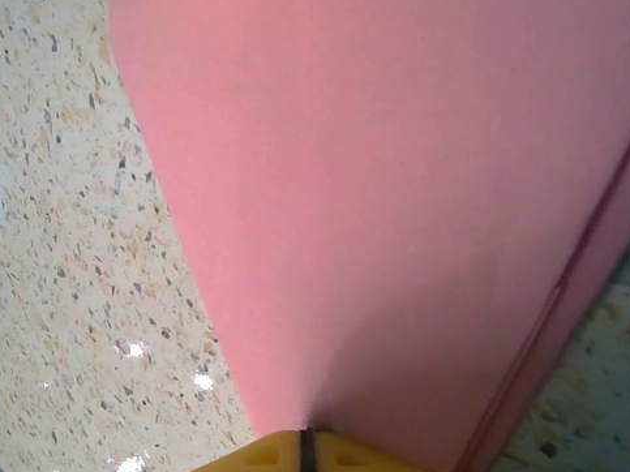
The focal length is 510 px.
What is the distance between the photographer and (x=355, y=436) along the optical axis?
84 millimetres

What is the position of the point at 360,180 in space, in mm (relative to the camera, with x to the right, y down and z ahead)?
(6, -8, 73)

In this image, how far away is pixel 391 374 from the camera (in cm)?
7.7

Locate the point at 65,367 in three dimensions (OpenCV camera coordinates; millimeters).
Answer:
(-76, 40, 152)

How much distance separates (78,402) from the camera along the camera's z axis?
0.153 m

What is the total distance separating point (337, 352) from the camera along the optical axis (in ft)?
0.270

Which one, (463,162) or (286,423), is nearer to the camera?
(463,162)

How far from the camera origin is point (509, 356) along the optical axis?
65 millimetres

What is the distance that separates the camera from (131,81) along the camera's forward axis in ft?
0.329

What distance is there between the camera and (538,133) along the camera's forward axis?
0.058 metres

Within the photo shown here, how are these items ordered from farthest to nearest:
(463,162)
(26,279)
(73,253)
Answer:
(26,279) > (73,253) > (463,162)

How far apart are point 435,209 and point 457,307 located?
13 mm

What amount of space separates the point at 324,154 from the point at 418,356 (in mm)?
32

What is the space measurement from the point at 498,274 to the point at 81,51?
0.312 feet

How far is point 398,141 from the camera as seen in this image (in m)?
0.068

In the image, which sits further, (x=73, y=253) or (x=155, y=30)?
(x=73, y=253)

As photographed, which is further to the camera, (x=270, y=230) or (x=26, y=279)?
(x=26, y=279)

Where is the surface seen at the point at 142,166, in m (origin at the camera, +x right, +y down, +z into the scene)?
(-0.035, -0.014, 0.104)

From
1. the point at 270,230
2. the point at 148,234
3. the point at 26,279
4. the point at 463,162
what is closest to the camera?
the point at 463,162

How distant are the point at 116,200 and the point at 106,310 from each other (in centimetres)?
3.2

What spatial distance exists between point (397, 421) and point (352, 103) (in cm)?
4.8

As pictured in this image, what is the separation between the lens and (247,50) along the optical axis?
0.264 ft
